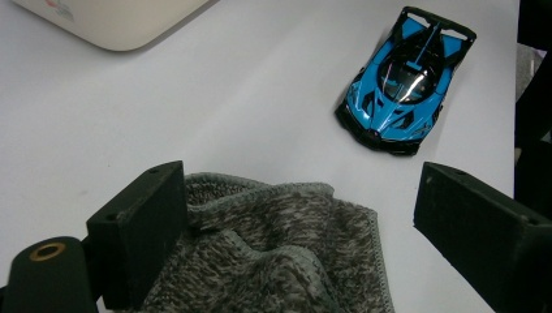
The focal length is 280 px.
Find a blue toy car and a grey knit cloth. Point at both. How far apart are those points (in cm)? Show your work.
Blue toy car: pixel (389, 107), depth ≈ 20.6 cm
Grey knit cloth: pixel (279, 253), depth ≈ 12.5 cm
Difference in the image plane ≈ 11.4 cm
Depth difference = 20.6 − 12.5 = 8.1 cm
Distance = √(difference in the image plane² + depth difference²) = √(11.4² + 8.1²) = 14.0 cm
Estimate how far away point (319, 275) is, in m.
0.119
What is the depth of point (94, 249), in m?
0.062
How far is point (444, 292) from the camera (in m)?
0.162
